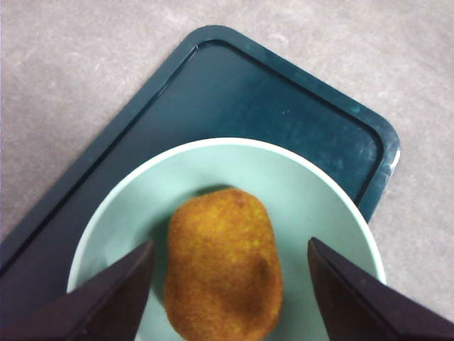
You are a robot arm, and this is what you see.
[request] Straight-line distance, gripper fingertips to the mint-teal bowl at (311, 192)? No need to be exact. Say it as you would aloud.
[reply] Two inches.
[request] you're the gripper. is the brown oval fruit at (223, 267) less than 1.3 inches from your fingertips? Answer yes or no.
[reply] Yes.
